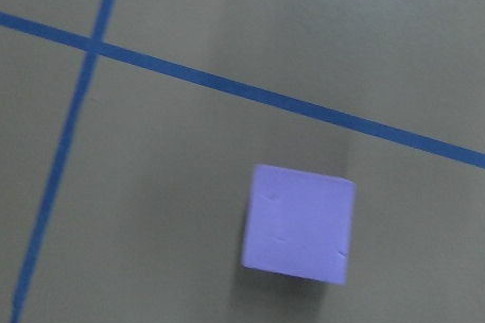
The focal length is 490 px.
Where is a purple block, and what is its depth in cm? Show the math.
Pixel: (297, 235)
Edge pixels: (292, 274), (307, 172)
Size in the image = √((307 − 292)² + (274 − 172)²) = 103 px
True size ≈ 6.0 cm
Depth = focal length × true size ÷ size in the image = 490 × 6.0 ÷ 103 = 28.5 cm
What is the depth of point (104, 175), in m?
0.374
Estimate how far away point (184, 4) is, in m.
0.379
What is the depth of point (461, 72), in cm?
35.5
